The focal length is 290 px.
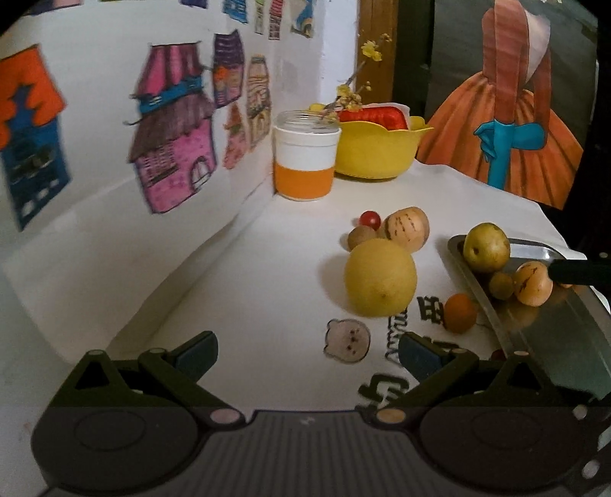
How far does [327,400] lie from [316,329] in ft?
0.186

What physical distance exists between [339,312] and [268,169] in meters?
0.218

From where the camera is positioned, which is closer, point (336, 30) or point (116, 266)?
point (116, 266)

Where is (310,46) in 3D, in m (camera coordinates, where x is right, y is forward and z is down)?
(0.004, 0.374, -0.371)

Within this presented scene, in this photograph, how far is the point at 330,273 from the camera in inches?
9.89

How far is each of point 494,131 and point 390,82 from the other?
408 mm

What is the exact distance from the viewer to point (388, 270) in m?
0.182

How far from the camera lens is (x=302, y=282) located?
240mm

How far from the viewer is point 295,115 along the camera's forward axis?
0.331m

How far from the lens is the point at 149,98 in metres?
0.123

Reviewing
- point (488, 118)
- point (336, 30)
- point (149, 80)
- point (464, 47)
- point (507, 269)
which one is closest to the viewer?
point (149, 80)

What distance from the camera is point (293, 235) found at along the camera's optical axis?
0.297 metres

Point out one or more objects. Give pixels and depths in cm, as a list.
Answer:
- striped pale melon [407, 228]: 25.2 cm
- small orange [460, 312]: 19.0 cm
- yellow bowl [376, 153]: 37.2 cm
- cherry tomato [370, 219]: 30.0 cm
- jar [306, 161]: 32.3 cm
- big yellow fruit [380, 277]: 18.1 cm

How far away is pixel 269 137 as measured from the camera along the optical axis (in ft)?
1.041

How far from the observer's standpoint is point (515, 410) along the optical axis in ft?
0.159

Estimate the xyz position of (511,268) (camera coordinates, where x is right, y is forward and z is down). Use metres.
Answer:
(0.233, 0.264, 0.004)

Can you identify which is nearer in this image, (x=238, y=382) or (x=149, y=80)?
(x=149, y=80)

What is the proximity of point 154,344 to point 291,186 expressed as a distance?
0.815 feet
